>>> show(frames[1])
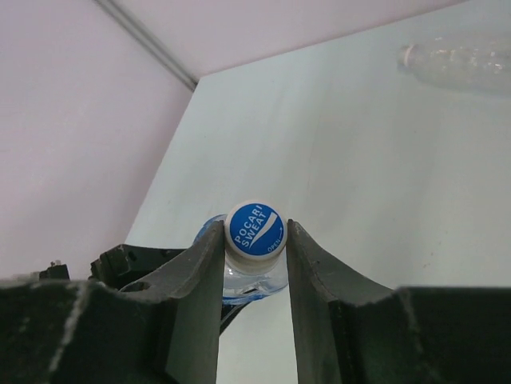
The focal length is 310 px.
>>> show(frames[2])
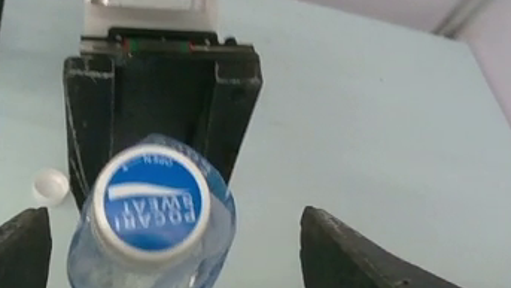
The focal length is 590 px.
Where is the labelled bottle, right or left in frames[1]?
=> Right
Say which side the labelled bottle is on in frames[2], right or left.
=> Left
